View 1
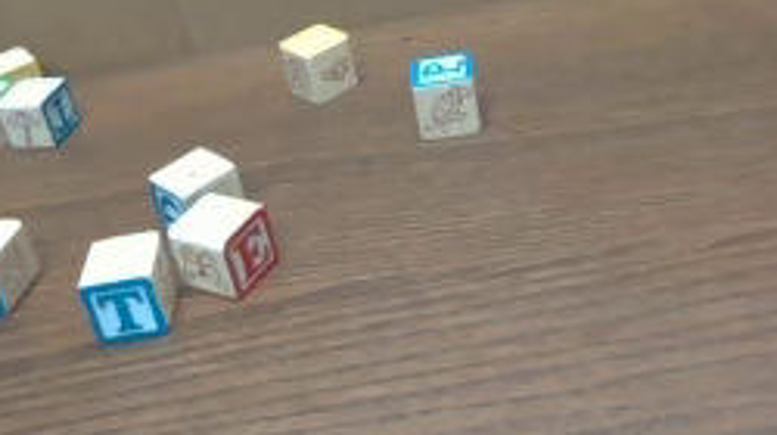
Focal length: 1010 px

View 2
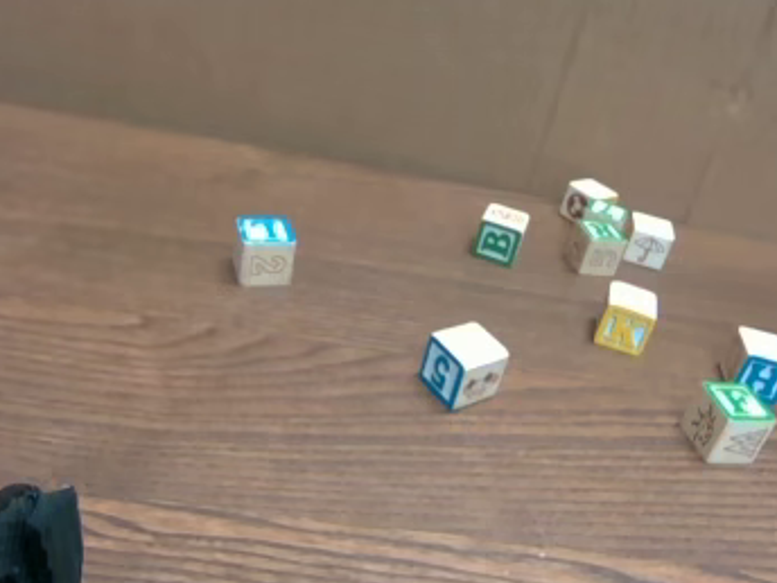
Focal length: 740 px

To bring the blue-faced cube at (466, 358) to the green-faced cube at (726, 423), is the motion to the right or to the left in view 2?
right

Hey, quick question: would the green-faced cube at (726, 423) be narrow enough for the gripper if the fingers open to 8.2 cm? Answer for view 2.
yes

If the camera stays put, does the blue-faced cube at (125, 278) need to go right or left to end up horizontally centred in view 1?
right

